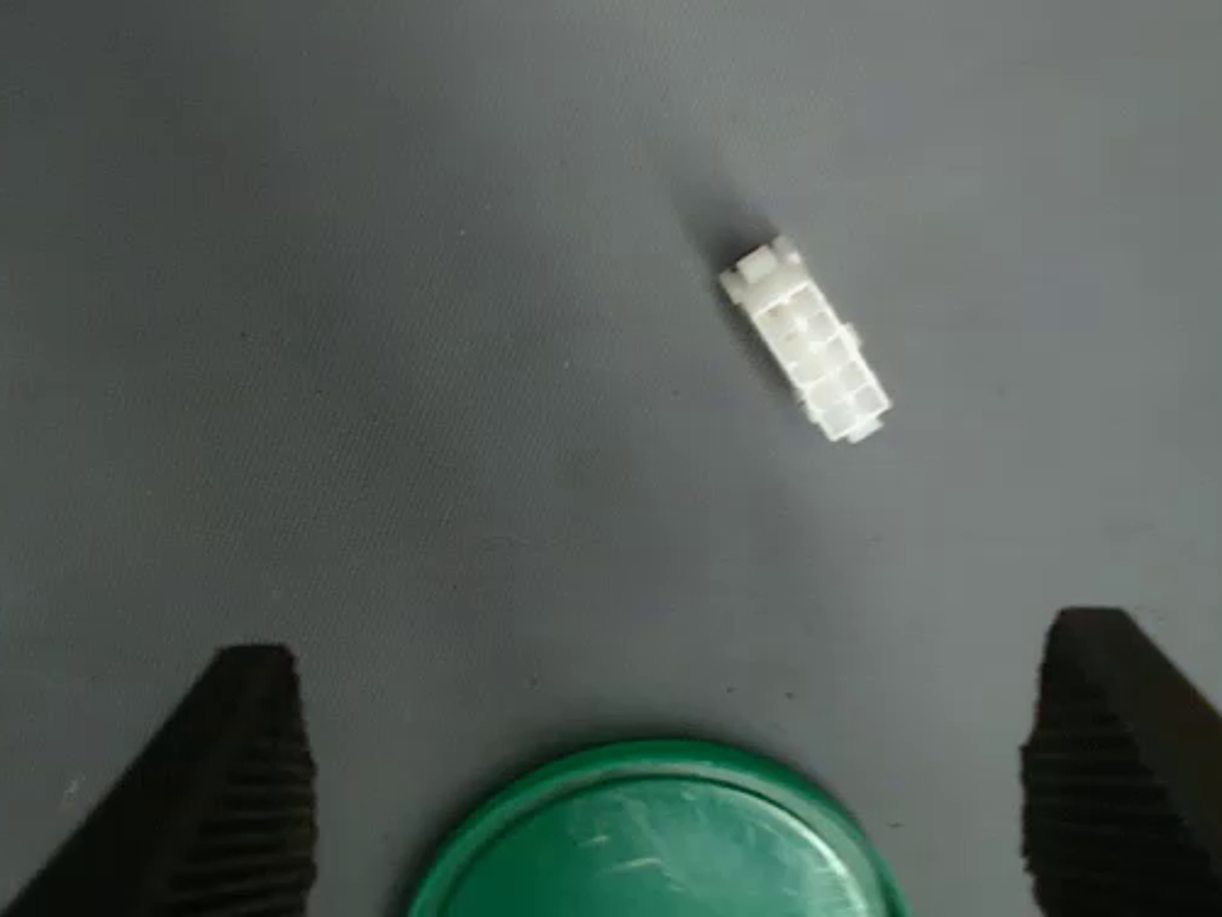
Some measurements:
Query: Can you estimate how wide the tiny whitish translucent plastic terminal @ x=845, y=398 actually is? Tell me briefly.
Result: I'd estimate 1.0 cm.
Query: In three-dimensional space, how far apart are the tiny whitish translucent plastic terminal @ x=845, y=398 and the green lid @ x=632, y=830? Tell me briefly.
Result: It comes to 8.1 cm.
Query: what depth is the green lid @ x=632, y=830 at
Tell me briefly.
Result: 23.5 cm, roughly.
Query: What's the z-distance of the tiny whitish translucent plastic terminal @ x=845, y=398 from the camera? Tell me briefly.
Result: It's 20.3 cm away.
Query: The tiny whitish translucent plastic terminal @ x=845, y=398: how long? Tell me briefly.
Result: close to 3.0 cm
